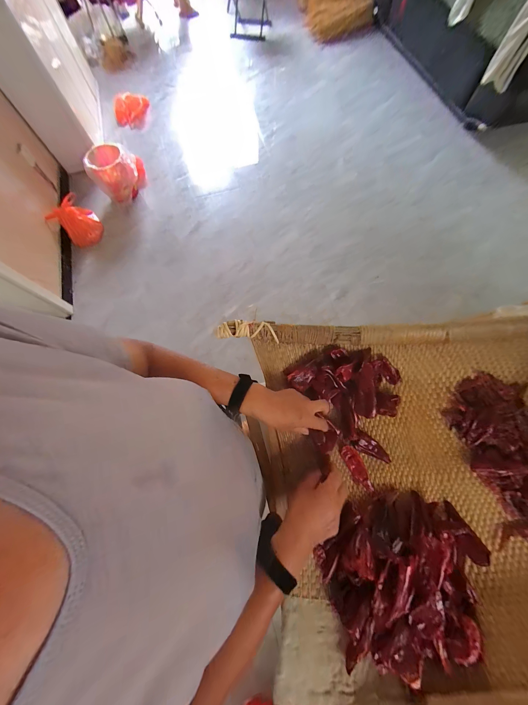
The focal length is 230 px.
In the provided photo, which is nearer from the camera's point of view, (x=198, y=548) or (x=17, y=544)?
(x=17, y=544)

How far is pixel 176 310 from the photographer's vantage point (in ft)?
5.03

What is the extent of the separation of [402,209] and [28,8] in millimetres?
2621

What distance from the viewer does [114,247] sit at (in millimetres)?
1537

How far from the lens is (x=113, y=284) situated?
4.951ft

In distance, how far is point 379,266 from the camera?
147.4cm

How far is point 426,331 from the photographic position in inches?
17.93

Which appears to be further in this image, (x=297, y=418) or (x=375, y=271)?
(x=375, y=271)

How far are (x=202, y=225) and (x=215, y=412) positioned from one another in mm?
1565

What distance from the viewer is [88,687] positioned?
0.369 ft

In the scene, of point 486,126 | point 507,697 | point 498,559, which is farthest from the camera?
point 486,126

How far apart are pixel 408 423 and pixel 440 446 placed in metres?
0.07

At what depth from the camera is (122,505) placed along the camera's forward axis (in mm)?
154

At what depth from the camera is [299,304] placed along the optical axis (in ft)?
4.83

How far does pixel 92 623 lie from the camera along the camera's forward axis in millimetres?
120

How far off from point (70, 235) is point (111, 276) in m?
0.29

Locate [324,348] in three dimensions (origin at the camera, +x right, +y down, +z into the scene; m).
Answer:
(0.131, -0.008, 0.495)

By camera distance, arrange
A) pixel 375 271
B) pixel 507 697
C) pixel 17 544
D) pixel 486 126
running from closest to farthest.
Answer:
pixel 17 544
pixel 507 697
pixel 375 271
pixel 486 126

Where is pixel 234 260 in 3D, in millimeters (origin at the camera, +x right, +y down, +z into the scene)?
(-191, -599, 1483)

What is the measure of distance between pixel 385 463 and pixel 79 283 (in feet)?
6.22

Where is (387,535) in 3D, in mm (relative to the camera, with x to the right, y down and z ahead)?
(219, 326, 408)

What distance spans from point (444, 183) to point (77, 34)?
2778mm

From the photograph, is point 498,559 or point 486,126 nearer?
point 498,559
